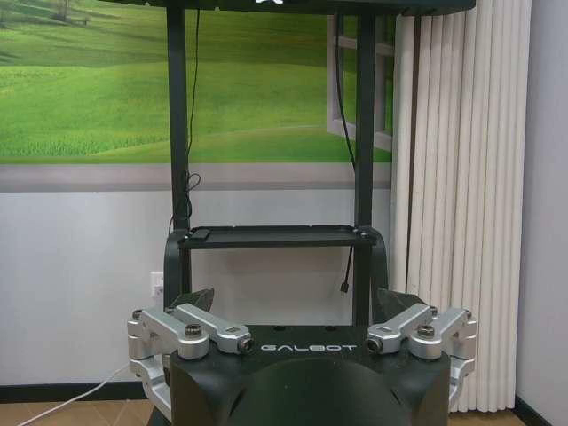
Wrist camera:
[request] what depth is pixel (361, 37) at
[reply] roughly 94.2 cm
[request] Is pixel (313, 63) farther from the camera than the TV stand shelf located at (276, 237)?
[reply] yes
[request] how far away is pixel (53, 16) from the camera in this shot
[reply] roughly 99.2 cm
[request] How far off is pixel (536, 98) from whoever took this picture?
[reply] roughly 96.8 cm
[request] depth from camera for pixel (423, 203)
[reply] roughly 98.2 cm
[request] how far away is pixel (61, 343) from the camera in this shot
[reply] roughly 110.6 cm
